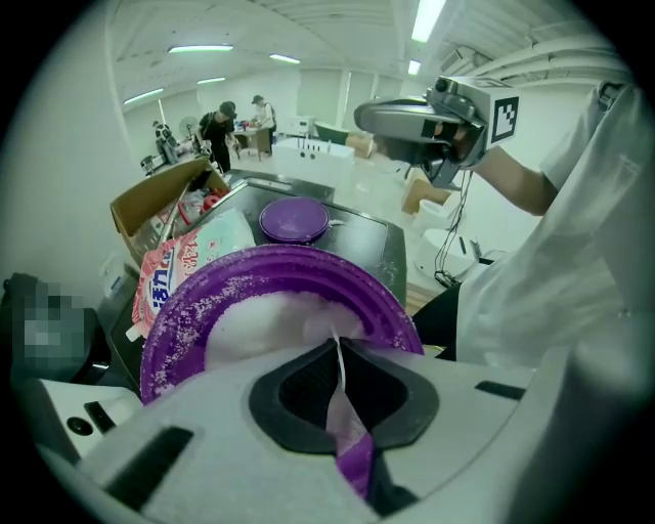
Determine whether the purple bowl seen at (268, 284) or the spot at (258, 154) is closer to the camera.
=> the purple bowl seen at (268, 284)
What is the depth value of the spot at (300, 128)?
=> 3.66 m
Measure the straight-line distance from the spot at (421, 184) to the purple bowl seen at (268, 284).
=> 2.63 m
